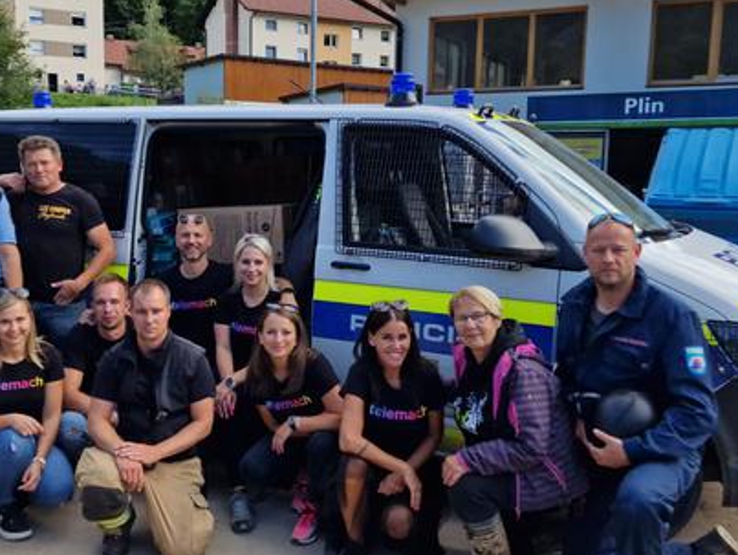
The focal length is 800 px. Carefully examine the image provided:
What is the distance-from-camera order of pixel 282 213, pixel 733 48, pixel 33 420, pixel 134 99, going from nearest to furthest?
pixel 33 420 → pixel 282 213 → pixel 733 48 → pixel 134 99

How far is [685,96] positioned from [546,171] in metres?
8.67

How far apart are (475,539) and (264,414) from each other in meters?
1.16

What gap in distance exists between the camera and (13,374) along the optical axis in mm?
3482

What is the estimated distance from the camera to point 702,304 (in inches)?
128

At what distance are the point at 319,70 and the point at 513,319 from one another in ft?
62.0

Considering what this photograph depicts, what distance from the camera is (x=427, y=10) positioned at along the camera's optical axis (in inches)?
511

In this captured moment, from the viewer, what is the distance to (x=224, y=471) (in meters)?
4.28

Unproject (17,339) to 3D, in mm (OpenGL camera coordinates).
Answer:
(-1541, -273, -3411)

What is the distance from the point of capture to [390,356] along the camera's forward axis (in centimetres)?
326

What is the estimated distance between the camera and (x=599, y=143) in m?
11.8

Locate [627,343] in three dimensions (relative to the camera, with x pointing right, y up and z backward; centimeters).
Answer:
(91, -23, -297)

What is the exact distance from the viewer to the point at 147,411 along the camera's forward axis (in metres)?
3.51

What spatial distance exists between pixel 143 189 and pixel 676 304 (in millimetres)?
2705

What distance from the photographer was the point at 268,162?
4.78m

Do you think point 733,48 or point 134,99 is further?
point 134,99

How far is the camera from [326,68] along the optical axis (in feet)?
72.0

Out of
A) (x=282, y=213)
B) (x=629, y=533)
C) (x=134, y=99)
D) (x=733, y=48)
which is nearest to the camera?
(x=629, y=533)

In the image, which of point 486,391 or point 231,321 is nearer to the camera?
point 486,391

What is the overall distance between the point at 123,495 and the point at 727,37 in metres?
10.7

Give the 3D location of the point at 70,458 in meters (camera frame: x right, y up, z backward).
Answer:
(-1.37, -0.83, -3.61)

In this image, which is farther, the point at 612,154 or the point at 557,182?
the point at 612,154

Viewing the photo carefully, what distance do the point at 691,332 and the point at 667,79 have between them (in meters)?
9.63
